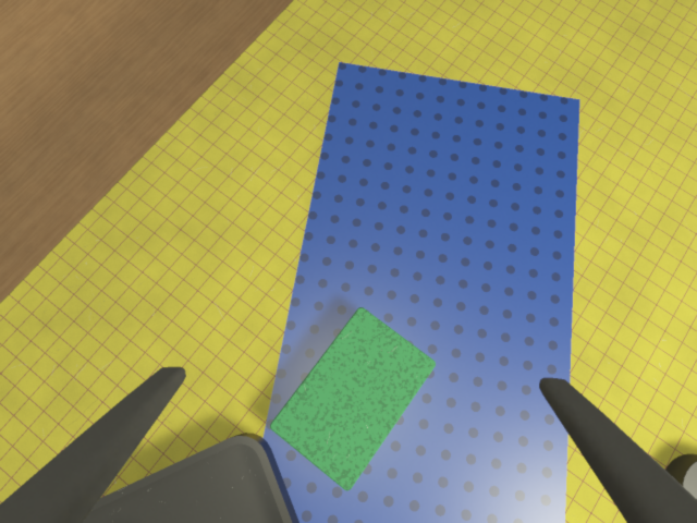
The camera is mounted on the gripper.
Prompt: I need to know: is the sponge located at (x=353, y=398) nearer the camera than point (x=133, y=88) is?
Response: Yes.

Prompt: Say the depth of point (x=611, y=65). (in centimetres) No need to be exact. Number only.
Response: 45

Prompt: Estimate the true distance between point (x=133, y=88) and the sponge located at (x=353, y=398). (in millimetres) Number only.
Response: 1176

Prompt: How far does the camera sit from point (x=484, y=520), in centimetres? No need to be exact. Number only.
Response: 34

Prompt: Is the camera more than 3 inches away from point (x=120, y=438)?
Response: Yes.

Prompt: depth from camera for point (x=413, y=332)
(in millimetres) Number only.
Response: 373

